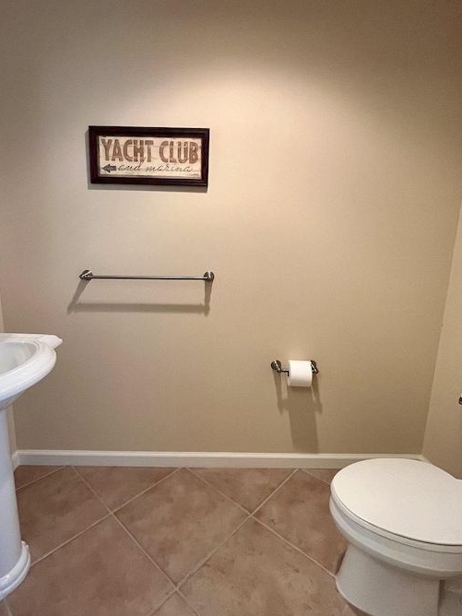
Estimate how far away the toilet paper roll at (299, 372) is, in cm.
153.9
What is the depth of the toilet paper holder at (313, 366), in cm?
161.3
